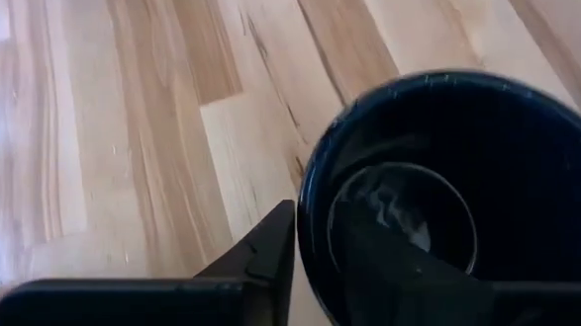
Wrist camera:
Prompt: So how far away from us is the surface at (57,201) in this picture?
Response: 8.2 inches

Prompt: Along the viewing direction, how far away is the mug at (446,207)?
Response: 5.5 inches

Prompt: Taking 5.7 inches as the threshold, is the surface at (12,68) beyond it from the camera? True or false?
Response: True

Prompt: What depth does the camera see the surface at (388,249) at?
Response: 2.8 inches

